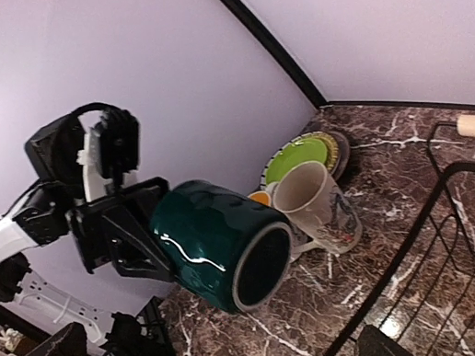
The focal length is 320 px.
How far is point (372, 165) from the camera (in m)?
0.546
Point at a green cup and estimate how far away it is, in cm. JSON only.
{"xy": [225, 242], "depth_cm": 19.6}
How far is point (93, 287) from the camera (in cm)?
75.7
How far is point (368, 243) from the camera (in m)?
0.448
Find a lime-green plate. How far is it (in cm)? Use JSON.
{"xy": [309, 149], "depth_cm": 64.9}
